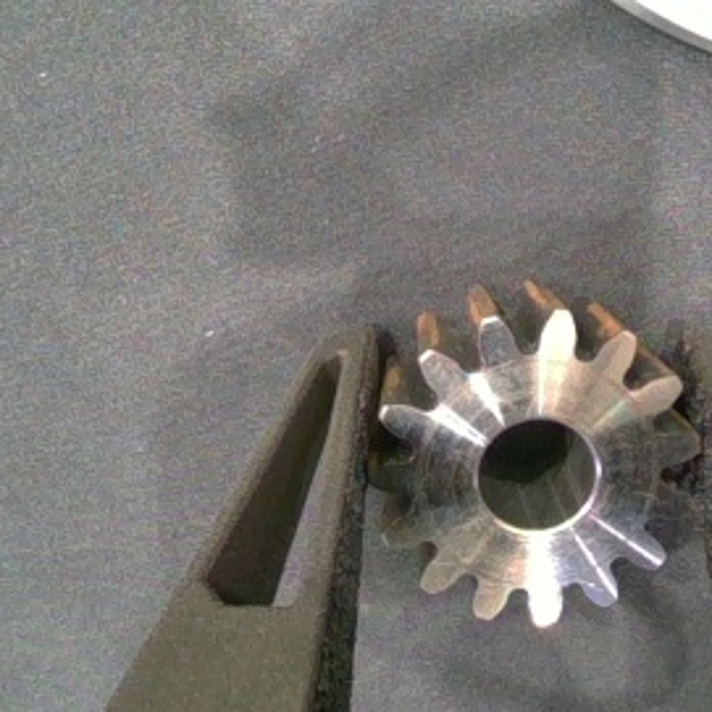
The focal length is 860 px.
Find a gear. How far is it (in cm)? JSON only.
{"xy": [547, 526], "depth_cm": 11.2}
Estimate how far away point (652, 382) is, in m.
0.11
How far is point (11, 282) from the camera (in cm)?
11.9
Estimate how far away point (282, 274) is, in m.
0.12
